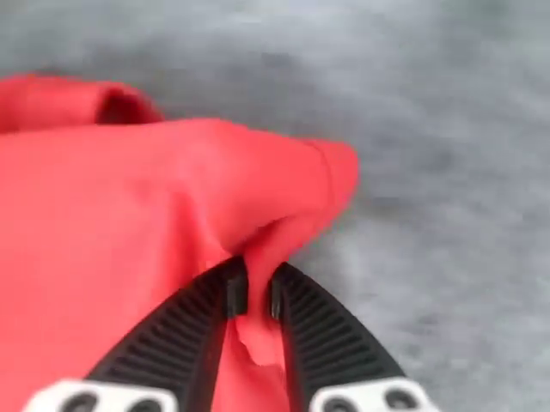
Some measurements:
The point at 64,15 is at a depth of 116 mm.
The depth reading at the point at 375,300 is 149 mm.
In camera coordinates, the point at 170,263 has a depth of 113 mm.
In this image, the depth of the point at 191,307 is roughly 101 mm.
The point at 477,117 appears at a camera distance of 127 mm.
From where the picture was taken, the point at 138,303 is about 117 mm away.
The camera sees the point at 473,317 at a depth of 152 mm.
